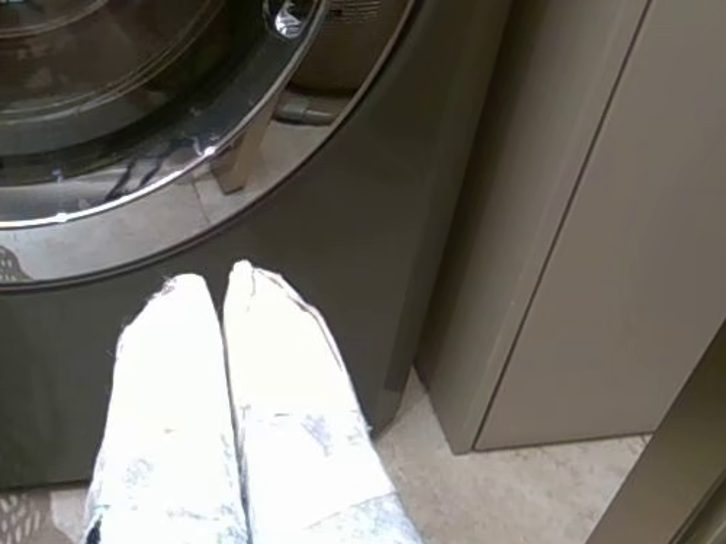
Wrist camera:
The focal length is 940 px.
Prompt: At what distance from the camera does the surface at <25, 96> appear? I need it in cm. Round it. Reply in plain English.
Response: The surface at <25, 96> has a depth from the camera of 55 centimeters.

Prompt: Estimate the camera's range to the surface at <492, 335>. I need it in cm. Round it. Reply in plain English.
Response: The range from the camera to the surface at <492, 335> is 82 centimeters.

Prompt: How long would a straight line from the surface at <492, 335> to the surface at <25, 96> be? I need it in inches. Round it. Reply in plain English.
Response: Measured in 3D, the distance from the surface at <492, 335> to the surface at <25, 96> is 17 inches.

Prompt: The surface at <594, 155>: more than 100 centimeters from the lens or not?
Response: No.

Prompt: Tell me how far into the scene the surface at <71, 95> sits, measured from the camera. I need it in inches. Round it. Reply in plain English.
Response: The distance between the lens and the surface at <71, 95> is 22 inches.

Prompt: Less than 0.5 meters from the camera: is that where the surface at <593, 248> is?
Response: No.

